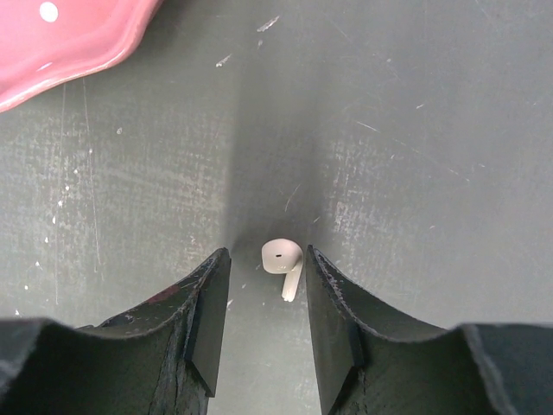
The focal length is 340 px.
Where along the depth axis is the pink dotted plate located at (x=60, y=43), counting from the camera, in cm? About 12.5 cm
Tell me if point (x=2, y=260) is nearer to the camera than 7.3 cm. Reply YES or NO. NO
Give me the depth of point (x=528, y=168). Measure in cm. About 14.7 cm
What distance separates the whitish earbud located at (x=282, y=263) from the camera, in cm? About 14.6 cm
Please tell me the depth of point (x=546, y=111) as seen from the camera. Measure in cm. About 14.1 cm
